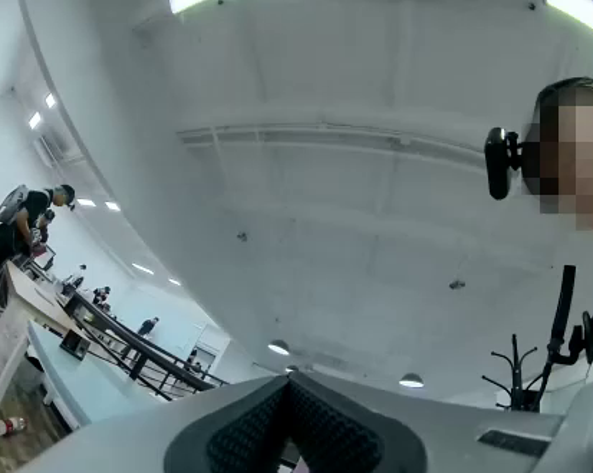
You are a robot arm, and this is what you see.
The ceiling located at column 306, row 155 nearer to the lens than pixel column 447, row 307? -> Yep.
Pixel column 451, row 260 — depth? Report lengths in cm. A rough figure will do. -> Around 285 centimeters.
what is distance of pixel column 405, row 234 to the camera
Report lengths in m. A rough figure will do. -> Around 2.91 meters.
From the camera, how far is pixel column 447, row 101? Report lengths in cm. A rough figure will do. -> Around 168 centimeters.
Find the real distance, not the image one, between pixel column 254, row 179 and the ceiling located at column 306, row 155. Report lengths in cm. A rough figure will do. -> Around 96 centimeters.
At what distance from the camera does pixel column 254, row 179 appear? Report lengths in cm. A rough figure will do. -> Around 330 centimeters.
